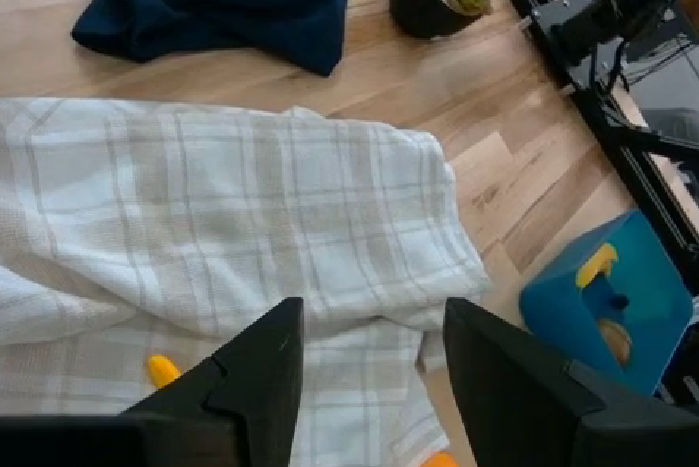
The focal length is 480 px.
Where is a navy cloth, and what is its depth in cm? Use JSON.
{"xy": [158, 13], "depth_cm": 29.7}
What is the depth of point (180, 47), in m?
0.334
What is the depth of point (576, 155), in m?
0.610
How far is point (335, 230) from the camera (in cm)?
34.0
